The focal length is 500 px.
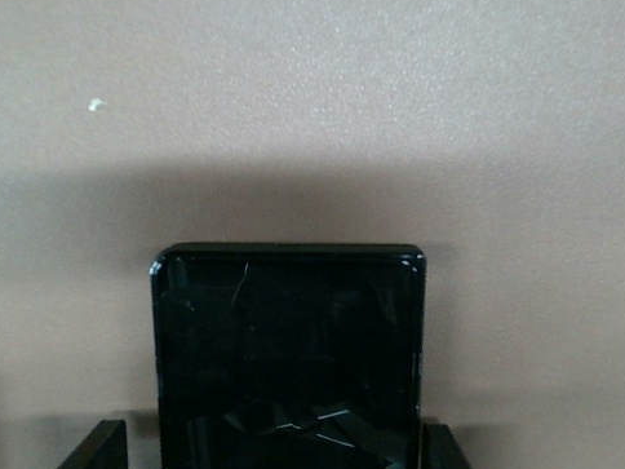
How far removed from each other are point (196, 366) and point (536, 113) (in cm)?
11.0

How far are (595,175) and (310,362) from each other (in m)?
0.09

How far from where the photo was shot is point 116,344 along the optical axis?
0.14m

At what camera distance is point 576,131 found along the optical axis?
0.13 m

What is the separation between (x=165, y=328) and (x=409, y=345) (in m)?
0.06

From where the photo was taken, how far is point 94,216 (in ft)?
0.44

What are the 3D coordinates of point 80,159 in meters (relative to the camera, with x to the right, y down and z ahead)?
(-0.062, -0.020, 0.133)

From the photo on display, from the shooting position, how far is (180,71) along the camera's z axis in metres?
0.13

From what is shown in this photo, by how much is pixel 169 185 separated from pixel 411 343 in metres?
0.08

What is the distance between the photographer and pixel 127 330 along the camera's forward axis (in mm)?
142

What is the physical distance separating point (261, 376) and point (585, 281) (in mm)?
92

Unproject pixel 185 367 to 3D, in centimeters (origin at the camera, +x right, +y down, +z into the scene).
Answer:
(-3.3, 3.5, 13.0)

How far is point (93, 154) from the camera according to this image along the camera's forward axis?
0.434 ft

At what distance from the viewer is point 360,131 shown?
0.428 ft

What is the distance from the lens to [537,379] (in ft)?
0.47

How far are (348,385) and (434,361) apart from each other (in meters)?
0.03

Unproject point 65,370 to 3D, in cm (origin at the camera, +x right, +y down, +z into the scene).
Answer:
(-7.2, 4.0, 14.4)

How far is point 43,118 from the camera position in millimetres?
131
